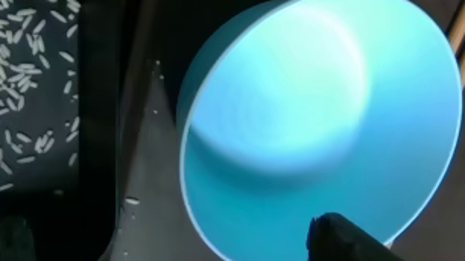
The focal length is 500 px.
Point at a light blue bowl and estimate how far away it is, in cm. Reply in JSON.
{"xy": [321, 96], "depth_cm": 23.3}
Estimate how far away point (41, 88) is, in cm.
19.9
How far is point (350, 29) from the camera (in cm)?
21.8
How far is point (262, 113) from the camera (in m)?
0.228
